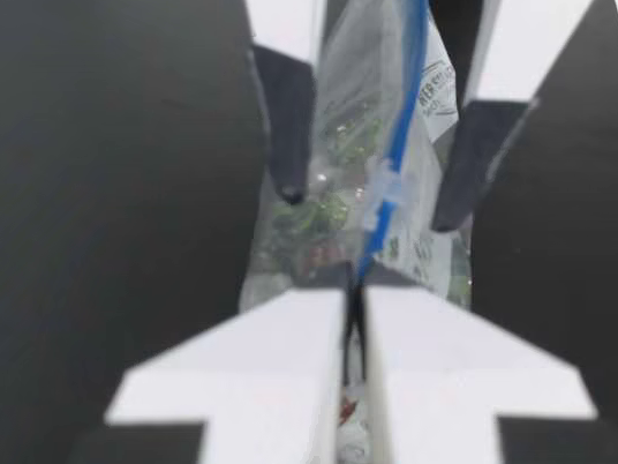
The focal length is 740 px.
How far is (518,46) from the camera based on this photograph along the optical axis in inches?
4.66

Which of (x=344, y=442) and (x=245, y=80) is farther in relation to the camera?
(x=245, y=80)

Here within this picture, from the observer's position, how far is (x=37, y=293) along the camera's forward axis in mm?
301

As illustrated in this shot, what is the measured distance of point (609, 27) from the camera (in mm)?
421

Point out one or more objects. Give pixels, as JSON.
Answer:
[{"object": "slider", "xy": [384, 186]}]

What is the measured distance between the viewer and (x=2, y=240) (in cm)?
31.9

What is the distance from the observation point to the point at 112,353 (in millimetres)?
284

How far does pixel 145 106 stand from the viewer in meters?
0.374

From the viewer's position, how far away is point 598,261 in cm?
31.3

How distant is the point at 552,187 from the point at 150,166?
188mm

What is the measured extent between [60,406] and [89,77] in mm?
187

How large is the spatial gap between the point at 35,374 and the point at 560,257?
8.56 inches

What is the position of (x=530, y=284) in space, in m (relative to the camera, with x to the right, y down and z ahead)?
(0.093, 0.022, 0.304)

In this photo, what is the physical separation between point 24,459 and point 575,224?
0.795 feet

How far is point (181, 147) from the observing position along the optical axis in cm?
35.5

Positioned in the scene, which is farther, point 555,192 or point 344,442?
point 555,192

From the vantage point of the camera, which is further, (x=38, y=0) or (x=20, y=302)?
(x=38, y=0)

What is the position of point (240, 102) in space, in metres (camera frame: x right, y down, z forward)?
(-0.035, -0.066, 0.376)
